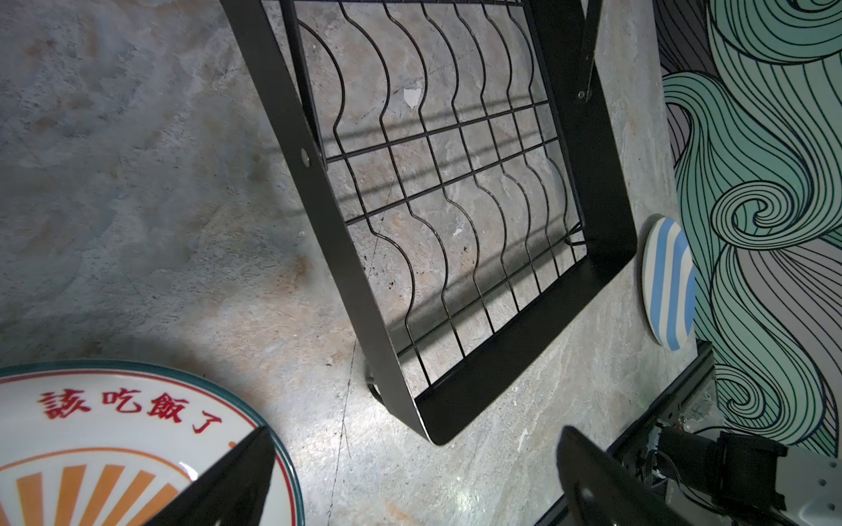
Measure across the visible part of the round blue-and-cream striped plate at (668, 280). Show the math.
True size ≈ 20.1 cm
Edge pixels: (663, 218), (674, 350)
Size in pixels = sqrt((674 - 663)^2 + (350 - 218)^2) = 132 px
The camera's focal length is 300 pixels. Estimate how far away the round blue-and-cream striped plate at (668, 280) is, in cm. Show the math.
Depth = focal length * true size / size in pixels = 300 * 20.1 / 132 = 45.7 cm
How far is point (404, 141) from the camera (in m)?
0.223
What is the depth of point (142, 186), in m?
0.152
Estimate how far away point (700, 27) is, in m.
0.525
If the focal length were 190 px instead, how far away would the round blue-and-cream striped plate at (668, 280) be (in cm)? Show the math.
Depth = focal length * true size / size in pixels = 190 * 20.1 / 132 = 28.9 cm
